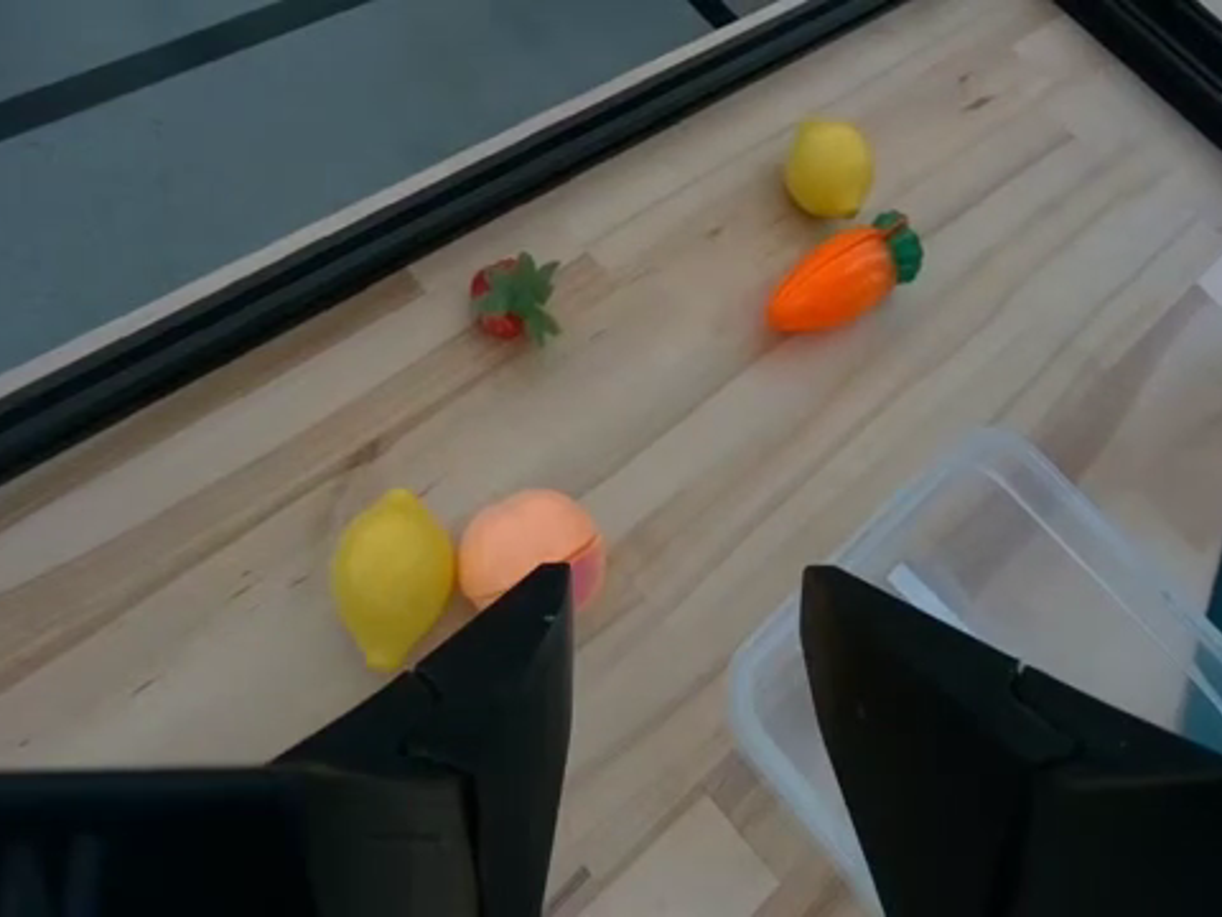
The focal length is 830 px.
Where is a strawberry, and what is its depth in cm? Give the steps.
Pixel: (515, 294)
Opposite edges: (515, 255), (515, 337)
Size in the image = 337 - 255 = 82 px
Actual size: about 3.4 cm
Depth = focal length * actual size / size in the image = 830 * 3.4 / 82 = 34.4 cm
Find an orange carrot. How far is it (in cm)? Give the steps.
Pixel: (841, 273)
Opposite edges: (819, 244), (865, 312)
Size in the image = sqrt((865 - 819)^2 + (312 - 244)^2) = 82 px
Actual size: about 3.8 cm
Depth = focal length * actual size / size in the image = 830 * 3.8 / 82 = 38.5 cm
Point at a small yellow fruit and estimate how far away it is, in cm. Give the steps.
Pixel: (828, 169)
Opposite edges: (828, 120), (828, 217)
Size in the image = 217 - 120 = 97 px
Actual size: about 4.8 cm
Depth = focal length * actual size / size in the image = 830 * 4.8 / 97 = 41.1 cm
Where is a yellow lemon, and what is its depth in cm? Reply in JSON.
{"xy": [393, 579], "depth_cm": 28.0}
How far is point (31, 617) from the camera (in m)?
0.285
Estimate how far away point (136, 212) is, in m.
1.249
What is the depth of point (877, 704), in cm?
8.3
